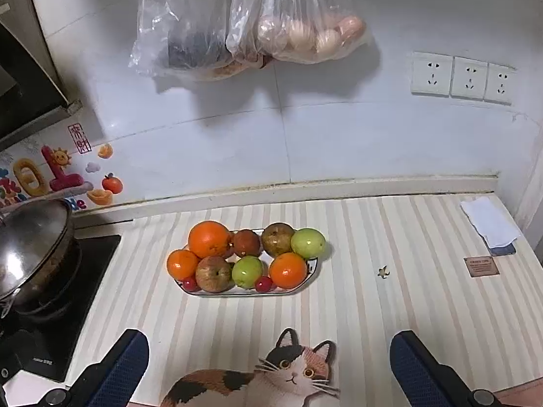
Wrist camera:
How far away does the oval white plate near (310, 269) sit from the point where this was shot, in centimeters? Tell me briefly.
In this image, the depth of the oval white plate near (310, 269) is roughly 53.1cm.
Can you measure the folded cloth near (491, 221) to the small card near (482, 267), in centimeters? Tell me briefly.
The distance of the folded cloth near (491, 221) from the small card near (482, 267) is about 13.0cm.
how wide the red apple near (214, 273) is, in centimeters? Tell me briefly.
A grasp on the red apple near (214, 273) requires a jaw opening of about 6.4cm.
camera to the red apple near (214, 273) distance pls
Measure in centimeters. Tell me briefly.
The z-distance from the camera to the red apple near (214, 273) is 51.1cm.
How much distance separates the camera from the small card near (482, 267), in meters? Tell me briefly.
The small card near (482, 267) has a depth from the camera of 0.489m.
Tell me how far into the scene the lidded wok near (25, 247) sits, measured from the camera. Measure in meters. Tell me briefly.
The range from the camera to the lidded wok near (25, 247) is 0.480m.
